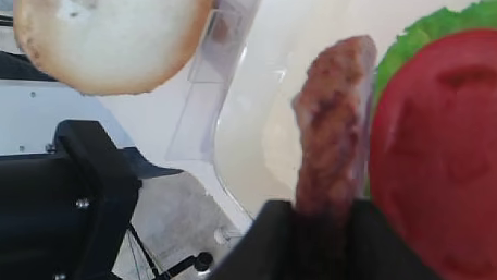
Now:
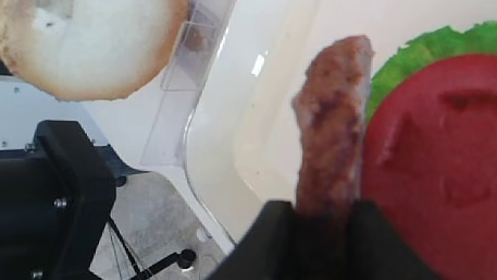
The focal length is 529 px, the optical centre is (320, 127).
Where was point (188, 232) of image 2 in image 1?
[204, 235]
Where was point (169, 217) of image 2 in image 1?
[184, 220]
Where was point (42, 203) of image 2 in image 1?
[64, 203]
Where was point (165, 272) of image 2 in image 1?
[183, 275]
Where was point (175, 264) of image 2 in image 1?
[192, 267]
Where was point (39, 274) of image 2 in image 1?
[62, 276]
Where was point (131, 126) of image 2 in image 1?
[154, 123]
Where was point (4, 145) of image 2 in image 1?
[22, 149]
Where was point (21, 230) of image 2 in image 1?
[43, 231]
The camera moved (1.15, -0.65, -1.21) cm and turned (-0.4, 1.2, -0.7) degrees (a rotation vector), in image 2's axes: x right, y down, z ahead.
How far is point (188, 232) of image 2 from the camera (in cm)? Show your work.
Match in image 1: (204, 235)
Lens distortion: small
Corrected for the turn = (204, 235) rotated by (0.4, -1.2, 0.7) degrees = (191, 230)
Parallax in x = 191 - 188 = 3 px, too small to triangulate
Depth by eye: about 208.5 cm
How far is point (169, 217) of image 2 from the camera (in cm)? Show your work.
Match in image 1: (184, 220)
Lens distortion: small
Corrected for the turn = (184, 220) rotated by (0.4, -1.2, 0.7) degrees = (171, 215)
Parallax in x = 171 - 169 = 2 px, too small to triangulate
Depth by eye: about 217.5 cm
